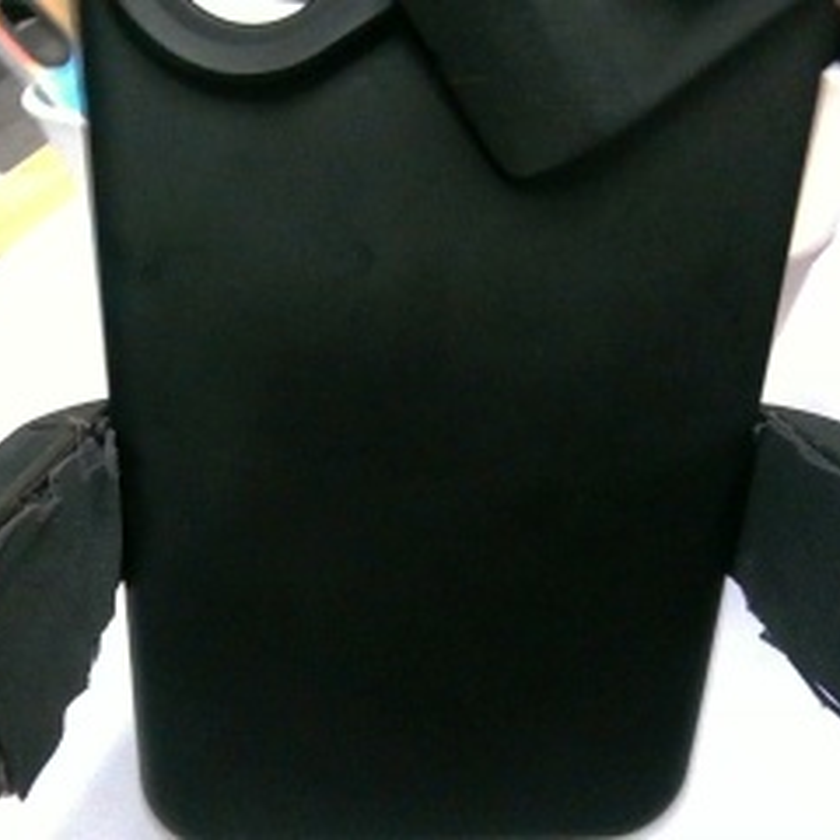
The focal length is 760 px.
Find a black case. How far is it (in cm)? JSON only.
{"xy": [439, 292], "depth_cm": 7.6}
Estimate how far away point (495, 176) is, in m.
0.072
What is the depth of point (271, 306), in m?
0.076
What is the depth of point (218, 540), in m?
0.085
